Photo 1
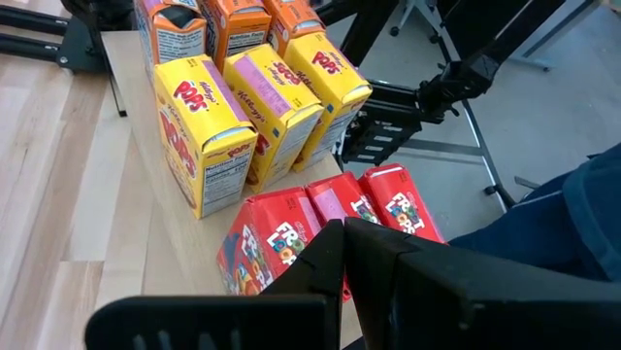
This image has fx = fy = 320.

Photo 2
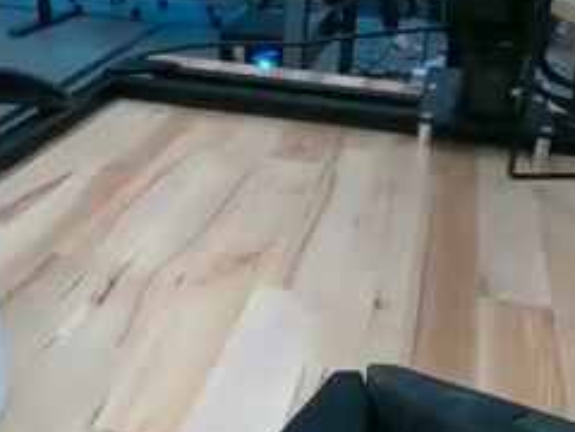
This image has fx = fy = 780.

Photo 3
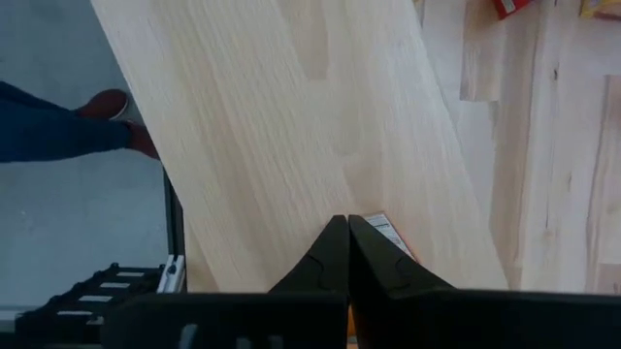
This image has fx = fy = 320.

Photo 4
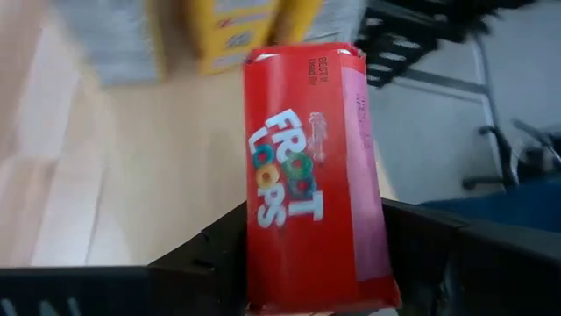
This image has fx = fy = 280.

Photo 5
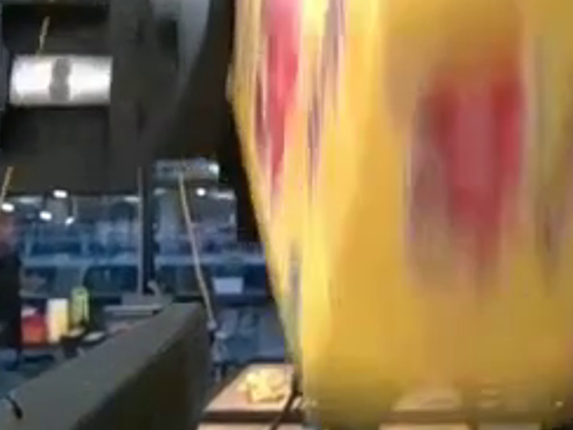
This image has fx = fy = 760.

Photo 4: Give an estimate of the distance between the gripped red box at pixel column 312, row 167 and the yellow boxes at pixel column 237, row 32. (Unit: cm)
13.7 centimeters

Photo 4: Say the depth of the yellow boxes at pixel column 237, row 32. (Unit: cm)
Close to 17.9 centimeters.

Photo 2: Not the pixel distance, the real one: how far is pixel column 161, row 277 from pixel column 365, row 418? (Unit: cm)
I'd say 43.5 centimeters.

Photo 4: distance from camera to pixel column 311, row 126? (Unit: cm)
The camera is 8.0 centimeters from pixel column 311, row 126.

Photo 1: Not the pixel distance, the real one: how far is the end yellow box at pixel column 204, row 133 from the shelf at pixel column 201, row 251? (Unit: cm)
Around 12.7 centimeters, point to point.

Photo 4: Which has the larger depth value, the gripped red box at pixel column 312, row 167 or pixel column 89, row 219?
Farther: pixel column 89, row 219

